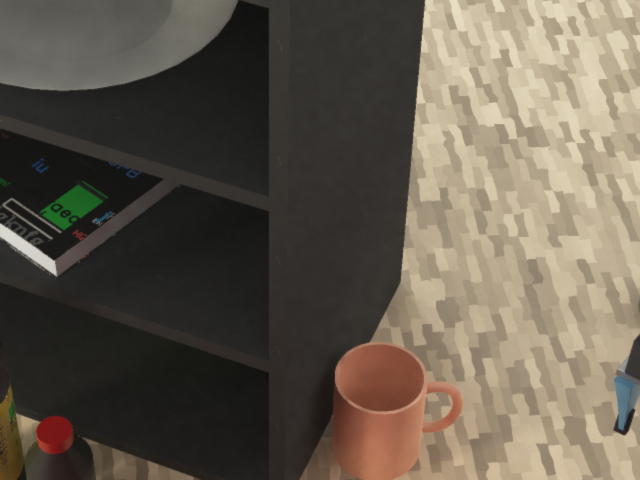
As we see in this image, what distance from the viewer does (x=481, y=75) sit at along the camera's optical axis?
74.51 inches

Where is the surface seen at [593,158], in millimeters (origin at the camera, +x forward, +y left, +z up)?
(1797, -306, 91)

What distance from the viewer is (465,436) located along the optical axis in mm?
1524

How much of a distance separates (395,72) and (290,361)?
0.264 metres

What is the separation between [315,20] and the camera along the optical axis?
3.642 ft

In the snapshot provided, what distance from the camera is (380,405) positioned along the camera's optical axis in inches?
60.34

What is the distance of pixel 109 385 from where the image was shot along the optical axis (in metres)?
1.538

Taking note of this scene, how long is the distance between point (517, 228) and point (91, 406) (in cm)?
50.2

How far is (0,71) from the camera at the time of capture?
1246 millimetres

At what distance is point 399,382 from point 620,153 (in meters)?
0.465

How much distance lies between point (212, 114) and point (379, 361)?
0.349 meters

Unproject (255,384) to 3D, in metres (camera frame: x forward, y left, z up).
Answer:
(1.543, 0.062, -0.139)

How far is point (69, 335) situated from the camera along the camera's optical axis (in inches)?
62.21

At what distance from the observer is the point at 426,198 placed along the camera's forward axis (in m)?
1.747

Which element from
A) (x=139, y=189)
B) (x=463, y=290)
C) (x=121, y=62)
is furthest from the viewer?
(x=463, y=290)

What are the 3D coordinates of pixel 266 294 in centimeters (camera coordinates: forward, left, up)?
(136.9, 4.6, -4.7)

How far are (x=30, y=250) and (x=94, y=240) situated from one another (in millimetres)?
55

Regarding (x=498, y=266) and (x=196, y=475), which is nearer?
(x=196, y=475)

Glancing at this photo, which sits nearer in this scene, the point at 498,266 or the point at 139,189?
the point at 139,189

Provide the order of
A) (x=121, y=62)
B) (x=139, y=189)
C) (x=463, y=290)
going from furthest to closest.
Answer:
(x=463, y=290), (x=139, y=189), (x=121, y=62)

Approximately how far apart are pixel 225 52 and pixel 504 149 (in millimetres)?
584

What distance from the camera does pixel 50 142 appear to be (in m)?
1.238
